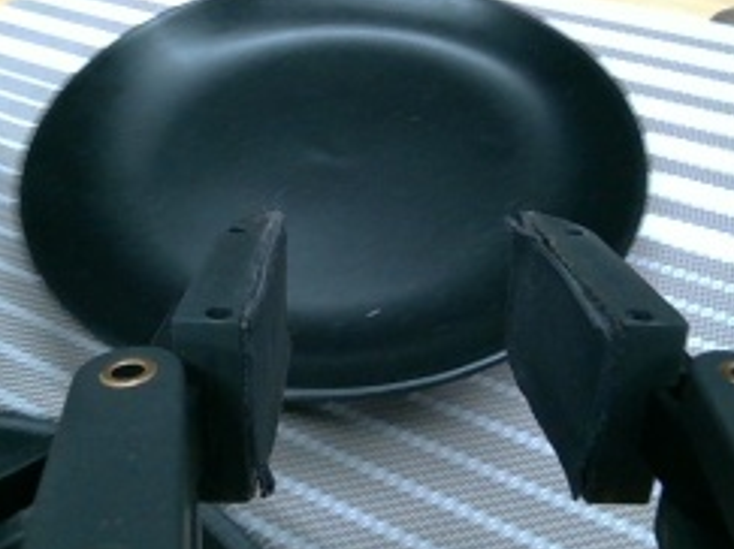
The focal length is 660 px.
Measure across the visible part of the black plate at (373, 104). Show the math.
Physical size ≈ 20.1 cm
Edge pixels: (22, 187), (644, 187)
Apparent size = 644 - 22 = 622 px
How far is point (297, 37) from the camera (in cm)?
29.0
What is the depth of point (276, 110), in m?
0.265
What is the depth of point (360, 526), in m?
0.167
